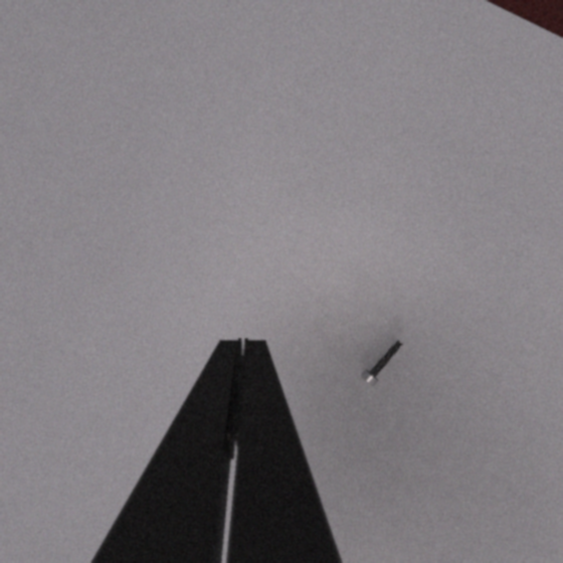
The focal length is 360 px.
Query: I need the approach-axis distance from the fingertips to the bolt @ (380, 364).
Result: About 8.5 centimetres along the axis.
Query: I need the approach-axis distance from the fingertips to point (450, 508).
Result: About 3.0 centimetres along the axis.
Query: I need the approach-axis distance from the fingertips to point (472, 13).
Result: About 21.3 centimetres along the axis.
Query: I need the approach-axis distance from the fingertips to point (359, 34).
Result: About 22.1 centimetres along the axis.
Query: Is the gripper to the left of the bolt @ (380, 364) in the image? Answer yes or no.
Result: yes
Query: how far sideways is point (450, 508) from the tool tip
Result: About 13.0 centimetres to the right.
